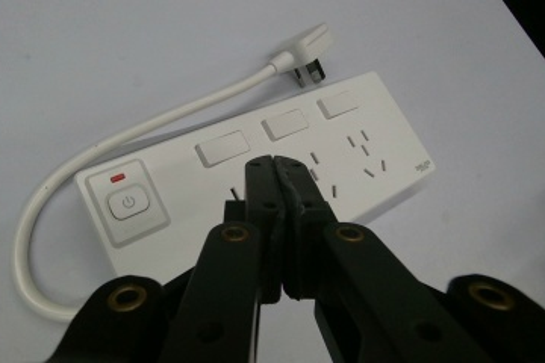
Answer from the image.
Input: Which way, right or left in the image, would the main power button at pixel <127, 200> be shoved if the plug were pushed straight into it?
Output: Left
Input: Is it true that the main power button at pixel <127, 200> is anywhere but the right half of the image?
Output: Yes
